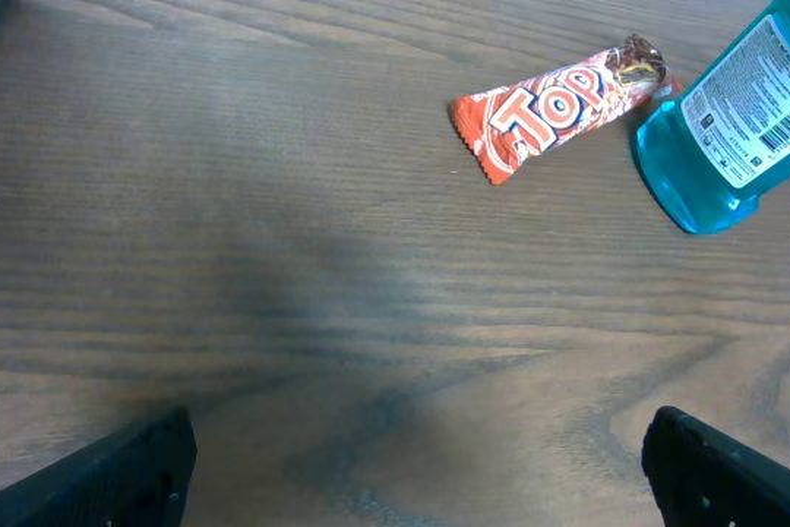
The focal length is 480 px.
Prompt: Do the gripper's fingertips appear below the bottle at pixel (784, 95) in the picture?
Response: Yes.

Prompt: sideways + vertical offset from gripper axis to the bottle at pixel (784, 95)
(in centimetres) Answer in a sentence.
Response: Go 16.3 centimetres to the right and 4.8 centimetres up.

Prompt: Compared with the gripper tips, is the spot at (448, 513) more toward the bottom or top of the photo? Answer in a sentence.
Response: The spot at (448, 513) is closer to the bottom edge than the gripper tips.

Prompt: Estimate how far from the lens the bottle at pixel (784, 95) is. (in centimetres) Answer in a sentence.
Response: The depth is 20.7 centimetres.

